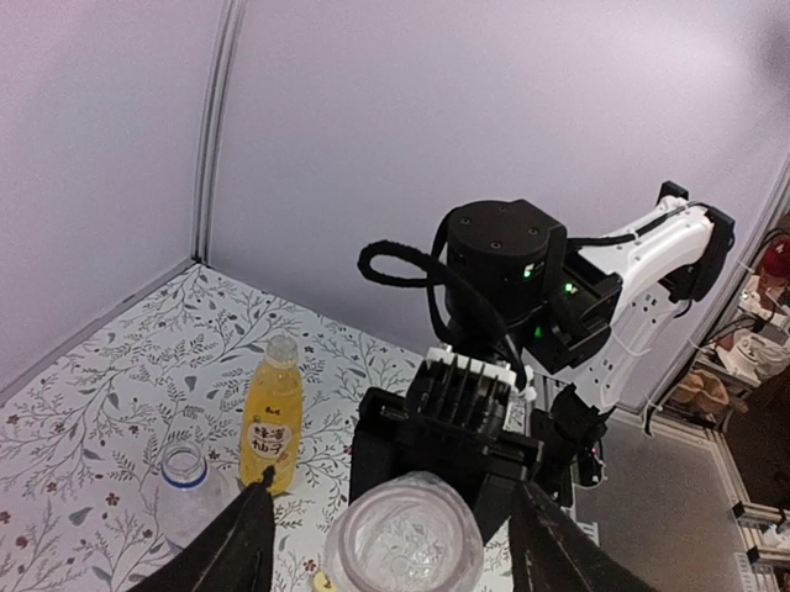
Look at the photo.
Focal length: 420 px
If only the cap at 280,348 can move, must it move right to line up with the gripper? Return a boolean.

True

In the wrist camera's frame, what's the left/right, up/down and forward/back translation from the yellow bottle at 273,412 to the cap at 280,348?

Right: 1.3cm; up: 6.4cm; back: 1.1cm

